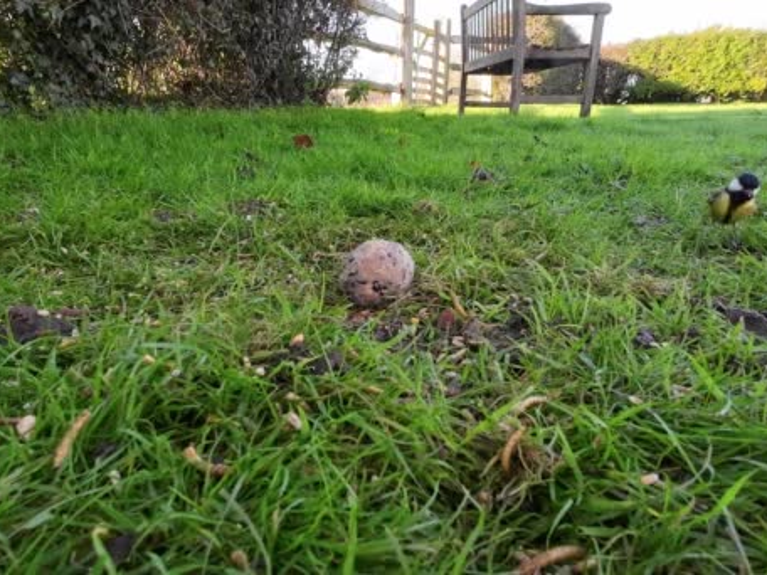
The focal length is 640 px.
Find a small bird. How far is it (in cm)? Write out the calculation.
Location: (735, 200)
Edges: (719, 221), (756, 177)
Span in pixels = sqrt((756 - 719)^2 + (221 - 177)^2) = 57 px
Physical span: about 8.2 cm
Depth = focal length * physical span / span in pixels = 640 * 8.2 / 57 = 92.1 cm
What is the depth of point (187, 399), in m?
0.520
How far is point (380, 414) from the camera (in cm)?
51.6
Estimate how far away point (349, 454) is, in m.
0.487
